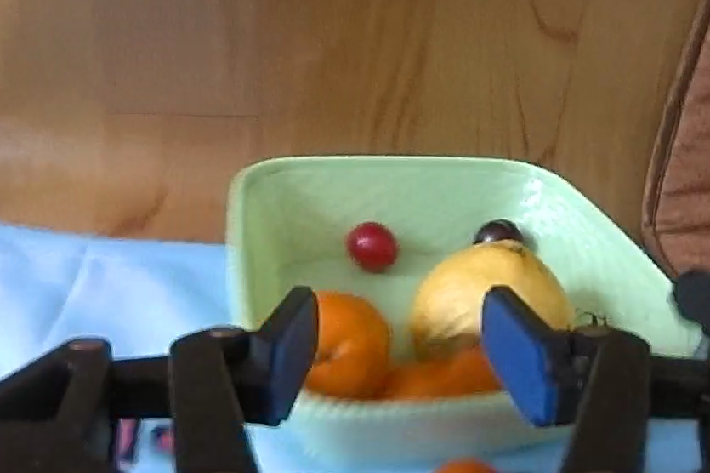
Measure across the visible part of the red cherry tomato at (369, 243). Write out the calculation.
True span ~ 2.6 cm
Endpoints: (354, 228), (391, 264)
Span in pixels = sqrt((391 - 354)**2 + (264 - 228)**2) = 52 px
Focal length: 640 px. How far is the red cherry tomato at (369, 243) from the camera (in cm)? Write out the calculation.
Distance from the camera = focal length * true span / span in pixels = 640 * 2.6 / 52 = 32.0 cm
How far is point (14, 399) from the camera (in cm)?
7.4
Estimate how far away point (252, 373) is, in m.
0.104
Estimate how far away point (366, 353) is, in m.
0.199
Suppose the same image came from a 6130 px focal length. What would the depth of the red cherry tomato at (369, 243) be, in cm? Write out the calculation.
Distance from the camera = focal length * true span / span in pixels = 6130 * 2.6 / 52 = 306.5 cm
